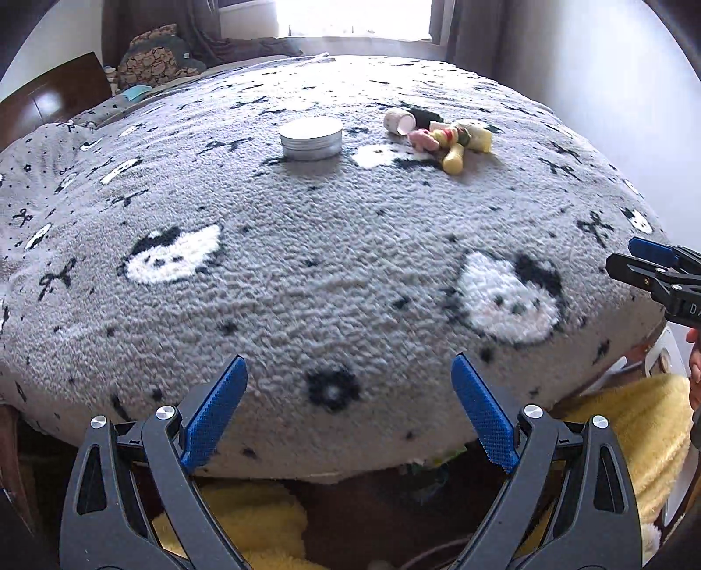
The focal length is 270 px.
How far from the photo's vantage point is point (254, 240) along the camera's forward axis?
183 millimetres

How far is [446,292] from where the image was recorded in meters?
0.156

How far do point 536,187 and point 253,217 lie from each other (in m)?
0.299

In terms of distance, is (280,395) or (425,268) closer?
(280,395)

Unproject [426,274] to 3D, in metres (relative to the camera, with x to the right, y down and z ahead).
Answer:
(0.047, -0.005, 0.163)

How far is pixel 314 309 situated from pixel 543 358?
6.22 inches

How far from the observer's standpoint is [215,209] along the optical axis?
206 millimetres

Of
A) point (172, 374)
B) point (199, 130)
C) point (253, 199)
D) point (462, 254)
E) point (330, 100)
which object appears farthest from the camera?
point (330, 100)

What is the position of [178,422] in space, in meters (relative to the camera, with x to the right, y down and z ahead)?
(-0.054, 0.044, 0.063)

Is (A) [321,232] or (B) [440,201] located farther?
(B) [440,201]

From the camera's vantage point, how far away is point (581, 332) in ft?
0.489

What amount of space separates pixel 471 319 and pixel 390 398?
0.216ft

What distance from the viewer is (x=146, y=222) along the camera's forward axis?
20.0cm

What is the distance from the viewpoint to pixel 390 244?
178mm

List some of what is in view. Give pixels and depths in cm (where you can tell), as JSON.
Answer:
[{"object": "round metal tin", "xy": [311, 138], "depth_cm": 23.2}, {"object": "yellow fluffy rug", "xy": [626, 421]}, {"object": "grey fleece blanket", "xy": [332, 272], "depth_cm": 16.7}]

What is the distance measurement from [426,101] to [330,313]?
462 millimetres

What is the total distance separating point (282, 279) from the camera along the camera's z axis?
16.2 centimetres

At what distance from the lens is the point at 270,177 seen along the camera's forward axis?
0.757 ft
